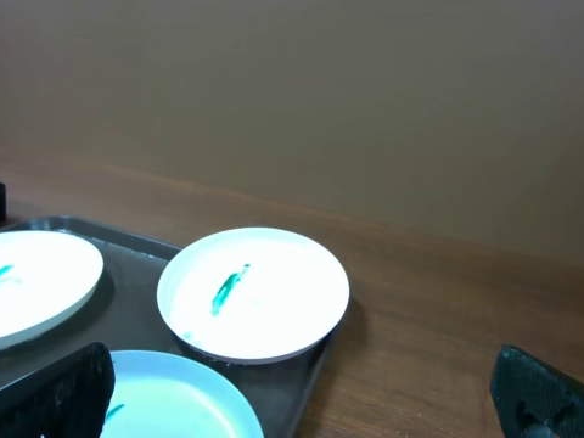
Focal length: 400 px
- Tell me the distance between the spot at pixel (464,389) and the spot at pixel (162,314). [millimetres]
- 270 millimeters
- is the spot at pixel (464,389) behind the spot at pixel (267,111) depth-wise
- nope
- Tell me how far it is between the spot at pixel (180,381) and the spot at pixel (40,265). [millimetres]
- 232 millimeters
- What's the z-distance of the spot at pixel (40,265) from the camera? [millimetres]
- 423 millimeters
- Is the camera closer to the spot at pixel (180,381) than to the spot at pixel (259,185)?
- yep
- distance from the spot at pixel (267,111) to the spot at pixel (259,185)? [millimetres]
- 124 millimeters
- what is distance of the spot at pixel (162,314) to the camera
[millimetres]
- 349 millimeters
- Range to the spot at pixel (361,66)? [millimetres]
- 544 millimeters
